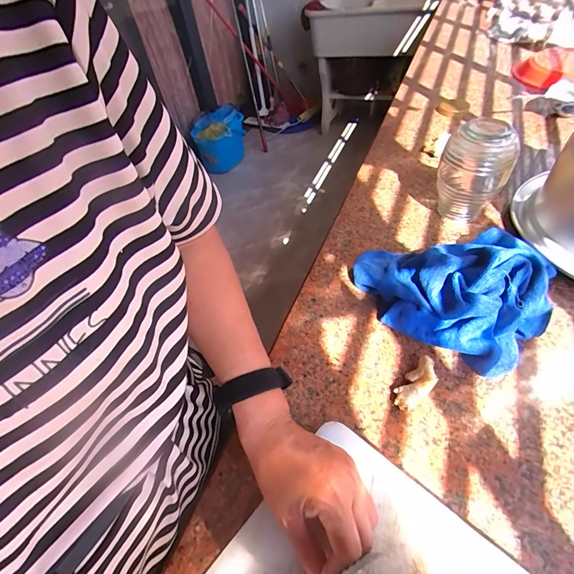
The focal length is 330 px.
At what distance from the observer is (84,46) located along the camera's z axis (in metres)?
0.168

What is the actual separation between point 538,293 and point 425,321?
5.15 inches

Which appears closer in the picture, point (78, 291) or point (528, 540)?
point (78, 291)

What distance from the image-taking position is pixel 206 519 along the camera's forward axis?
319 mm

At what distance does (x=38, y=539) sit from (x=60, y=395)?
9.3 centimetres

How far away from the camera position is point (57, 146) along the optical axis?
16.3cm

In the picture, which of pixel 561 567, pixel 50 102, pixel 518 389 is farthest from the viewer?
pixel 518 389

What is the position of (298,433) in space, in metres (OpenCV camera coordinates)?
(0.010, 0.130, 0.293)

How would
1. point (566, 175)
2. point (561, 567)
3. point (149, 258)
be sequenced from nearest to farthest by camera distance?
point (149, 258) < point (561, 567) < point (566, 175)

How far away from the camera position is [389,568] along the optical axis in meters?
0.271

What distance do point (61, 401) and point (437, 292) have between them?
382 mm

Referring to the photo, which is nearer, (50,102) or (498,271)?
(50,102)

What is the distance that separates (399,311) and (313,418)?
0.171 meters

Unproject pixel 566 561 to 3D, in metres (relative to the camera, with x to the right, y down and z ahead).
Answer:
(0.237, 0.233, 0.282)

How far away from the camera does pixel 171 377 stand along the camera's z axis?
0.248 metres

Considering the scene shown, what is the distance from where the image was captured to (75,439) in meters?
0.185

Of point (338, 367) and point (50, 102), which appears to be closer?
point (50, 102)

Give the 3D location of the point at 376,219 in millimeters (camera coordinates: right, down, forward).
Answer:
(156, -118, 581)

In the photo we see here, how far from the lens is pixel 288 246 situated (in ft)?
6.025

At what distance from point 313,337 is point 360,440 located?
14.1 cm

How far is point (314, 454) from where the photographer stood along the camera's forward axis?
273mm

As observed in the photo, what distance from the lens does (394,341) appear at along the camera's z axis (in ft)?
1.396

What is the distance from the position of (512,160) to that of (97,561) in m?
0.637
